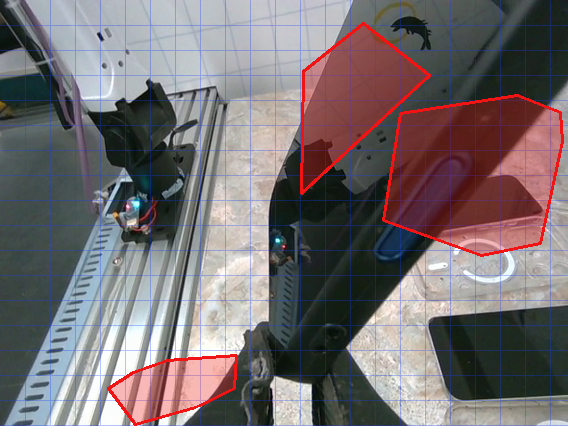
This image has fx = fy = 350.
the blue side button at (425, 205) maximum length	2.0 cm
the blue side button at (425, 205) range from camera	4.9 cm
